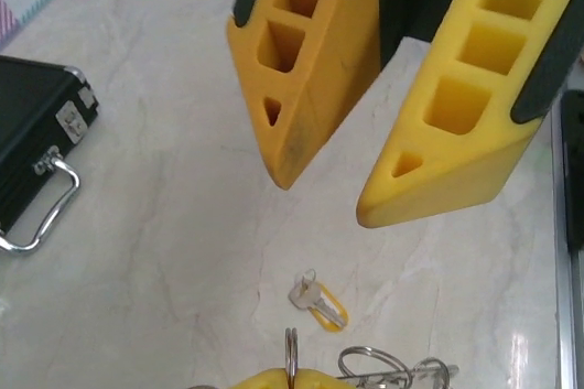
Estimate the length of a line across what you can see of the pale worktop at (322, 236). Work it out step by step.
True span ~ 46.8 cm
Edge pixels: (49, 236), (554, 236)
Span in the image = 554 - 49 = 505 px
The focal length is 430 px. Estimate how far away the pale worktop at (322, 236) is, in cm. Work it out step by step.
Distance = focal length * true span / span in the image = 430 * 46.8 / 505 = 39.8 cm
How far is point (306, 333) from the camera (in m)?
0.348
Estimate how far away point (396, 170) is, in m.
0.092
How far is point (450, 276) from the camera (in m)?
0.365
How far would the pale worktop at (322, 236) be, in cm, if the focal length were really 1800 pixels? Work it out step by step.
Distance = focal length * true span / span in the image = 1800 * 46.8 / 505 = 166.8 cm
